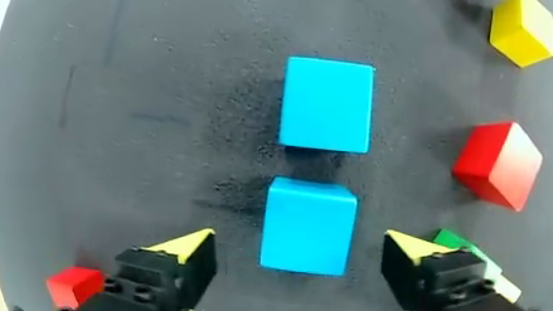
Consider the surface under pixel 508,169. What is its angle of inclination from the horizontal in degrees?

1

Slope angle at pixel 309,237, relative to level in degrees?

0

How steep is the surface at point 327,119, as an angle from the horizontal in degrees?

0

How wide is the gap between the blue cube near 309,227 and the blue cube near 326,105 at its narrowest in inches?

0.5

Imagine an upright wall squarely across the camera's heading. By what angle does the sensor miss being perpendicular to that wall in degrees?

5

